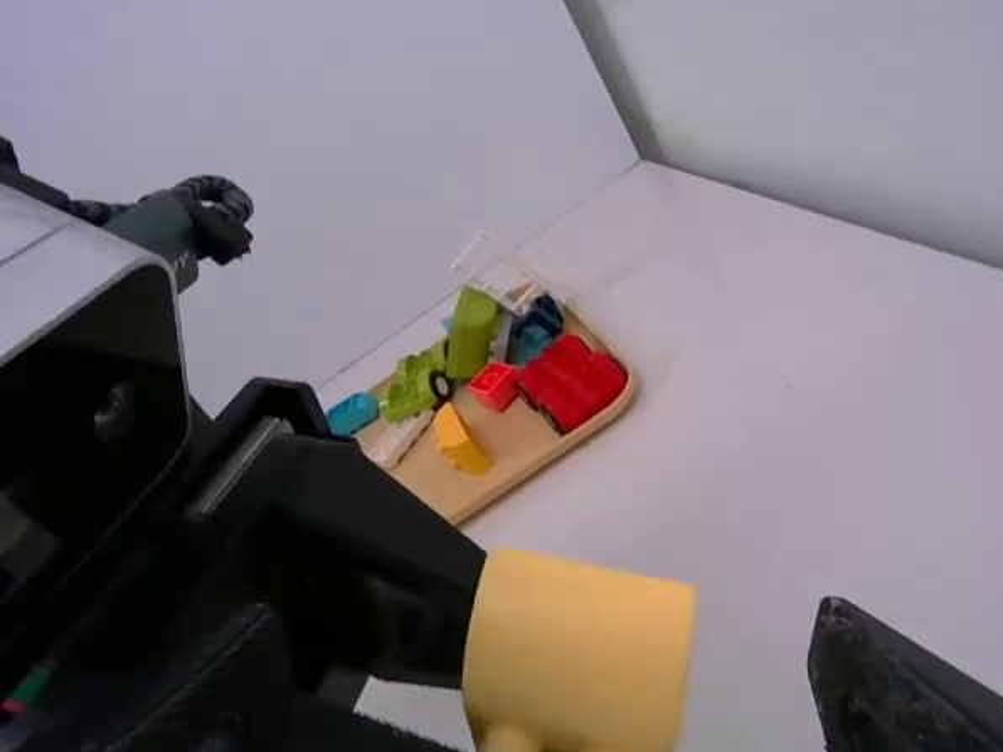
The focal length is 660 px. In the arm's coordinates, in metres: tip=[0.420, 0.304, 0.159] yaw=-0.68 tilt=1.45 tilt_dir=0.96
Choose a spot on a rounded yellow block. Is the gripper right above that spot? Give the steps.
Rounded yellow block: pixel (581, 650)
Where the gripper would land: (552, 645)
Gap right in the picture ≈ 0.003 m
Gap up in the picture ≈ 0.000 m
Picture right, in the arm's axes = (cos(yaw), sin(yaw)) = (cos(-0.68), sin(-0.68)) = (0.778, -0.629)
Picture up, in the arm's axes = (-sin(yaw), cos(yaw)) = (0.629, 0.778)
Move = gap right × picture right + gap up × picture up = 0.003 × (0.778, -0.629) + 0.000 × (0.629, 0.778) = (0.002, -0.002) m
Target = tip + move = (0.420, 0.304) + (0.002, -0.002) = (0.422, 0.302) m
Length of the move = √(0.002² + (-0.002)²) = 0.003 m
Lined up (within 0.02 m)? 0.003 < 0.02, so yes
